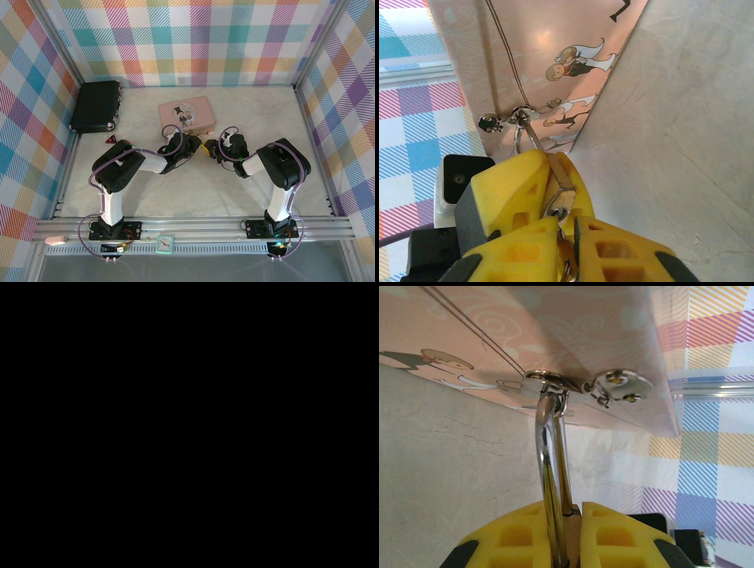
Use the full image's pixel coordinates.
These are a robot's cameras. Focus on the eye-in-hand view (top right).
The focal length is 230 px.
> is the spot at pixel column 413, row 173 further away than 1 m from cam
No.
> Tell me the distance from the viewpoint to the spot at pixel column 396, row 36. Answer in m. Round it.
About 0.56 m.
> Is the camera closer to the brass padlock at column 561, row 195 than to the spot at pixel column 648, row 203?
Yes.
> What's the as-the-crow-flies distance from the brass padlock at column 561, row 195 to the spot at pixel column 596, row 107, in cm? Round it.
About 9 cm.
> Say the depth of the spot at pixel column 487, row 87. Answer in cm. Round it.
About 12 cm.
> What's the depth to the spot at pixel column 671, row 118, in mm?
About 103 mm.
